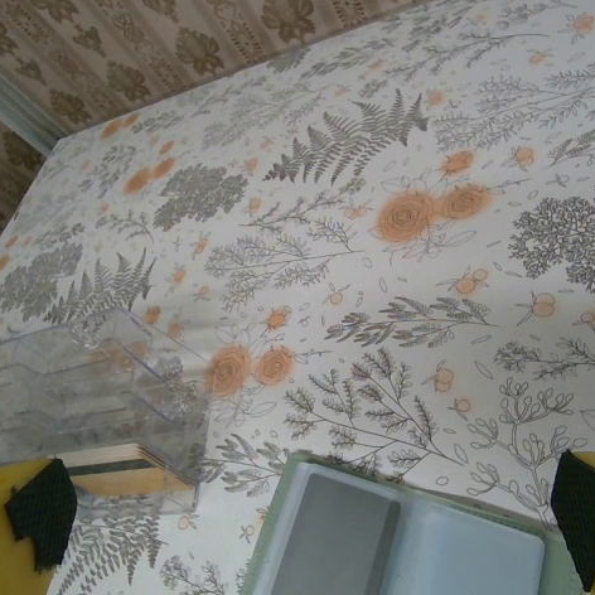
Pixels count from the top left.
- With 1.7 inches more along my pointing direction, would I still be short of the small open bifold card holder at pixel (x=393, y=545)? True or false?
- true
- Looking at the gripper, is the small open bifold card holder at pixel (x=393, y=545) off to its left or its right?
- right
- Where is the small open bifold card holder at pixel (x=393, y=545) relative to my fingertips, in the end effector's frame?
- right 1.6 inches, down 5.6 inches and forward 3.7 inches
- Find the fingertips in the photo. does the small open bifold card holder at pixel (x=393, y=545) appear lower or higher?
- lower
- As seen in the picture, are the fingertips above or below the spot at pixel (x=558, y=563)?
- above
